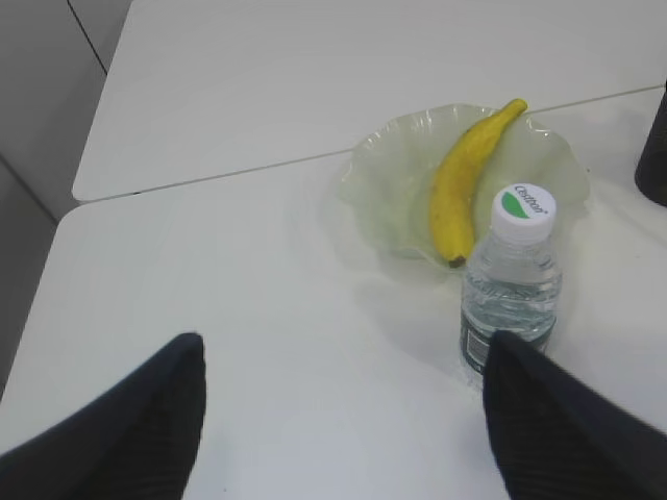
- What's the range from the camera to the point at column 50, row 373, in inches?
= 18.1
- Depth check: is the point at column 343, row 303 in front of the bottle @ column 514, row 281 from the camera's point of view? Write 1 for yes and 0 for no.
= 0
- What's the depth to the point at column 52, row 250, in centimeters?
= 56.7
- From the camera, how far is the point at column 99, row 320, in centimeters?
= 49.2
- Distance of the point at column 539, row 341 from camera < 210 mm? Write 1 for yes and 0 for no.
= 0
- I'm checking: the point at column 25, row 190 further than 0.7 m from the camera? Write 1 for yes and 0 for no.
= 1
